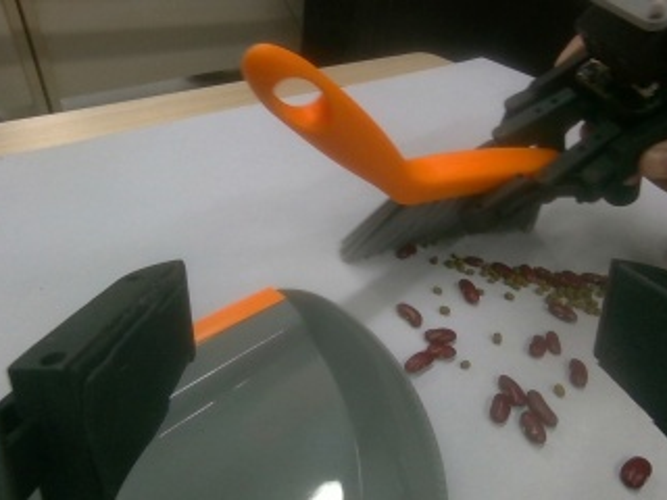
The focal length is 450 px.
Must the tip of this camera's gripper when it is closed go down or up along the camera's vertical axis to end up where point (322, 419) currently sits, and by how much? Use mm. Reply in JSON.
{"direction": "down", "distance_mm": 63}

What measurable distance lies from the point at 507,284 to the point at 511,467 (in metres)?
0.12

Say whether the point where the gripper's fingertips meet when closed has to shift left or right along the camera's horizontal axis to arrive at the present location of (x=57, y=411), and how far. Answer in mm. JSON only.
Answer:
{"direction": "left", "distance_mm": 47}

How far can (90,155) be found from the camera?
1.066ft

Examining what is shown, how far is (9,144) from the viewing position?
359 mm

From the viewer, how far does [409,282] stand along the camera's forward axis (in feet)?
0.86

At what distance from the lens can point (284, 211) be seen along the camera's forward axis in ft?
0.99

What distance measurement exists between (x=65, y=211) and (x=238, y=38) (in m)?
1.46

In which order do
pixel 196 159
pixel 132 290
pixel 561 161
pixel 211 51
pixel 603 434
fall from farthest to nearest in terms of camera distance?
pixel 211 51 > pixel 196 159 > pixel 561 161 > pixel 603 434 > pixel 132 290

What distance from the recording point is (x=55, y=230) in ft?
0.86

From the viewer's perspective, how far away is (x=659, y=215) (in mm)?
357

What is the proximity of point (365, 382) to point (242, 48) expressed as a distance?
5.293 ft

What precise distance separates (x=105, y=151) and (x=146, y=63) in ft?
4.12

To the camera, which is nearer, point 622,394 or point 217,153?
point 622,394

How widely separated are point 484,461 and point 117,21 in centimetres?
149.5

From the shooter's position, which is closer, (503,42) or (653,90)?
(653,90)

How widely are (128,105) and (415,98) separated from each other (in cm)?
29.3

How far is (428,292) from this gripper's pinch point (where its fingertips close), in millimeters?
151

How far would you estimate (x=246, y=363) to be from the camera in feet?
0.67

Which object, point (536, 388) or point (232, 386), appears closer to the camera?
point (232, 386)

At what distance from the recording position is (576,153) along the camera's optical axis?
22.7 cm

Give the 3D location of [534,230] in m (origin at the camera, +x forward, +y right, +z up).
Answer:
(0.317, 0.143, 0.014)

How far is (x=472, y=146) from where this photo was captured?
1.354 ft

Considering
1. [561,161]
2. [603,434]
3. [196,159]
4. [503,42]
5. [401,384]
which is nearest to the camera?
[401,384]

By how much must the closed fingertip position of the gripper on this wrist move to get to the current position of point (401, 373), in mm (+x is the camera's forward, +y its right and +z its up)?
(64, 13, -42)

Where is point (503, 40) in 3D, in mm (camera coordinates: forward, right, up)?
(1158, 443, 547)

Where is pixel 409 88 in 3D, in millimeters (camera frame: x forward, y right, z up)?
(511, 87, 184)
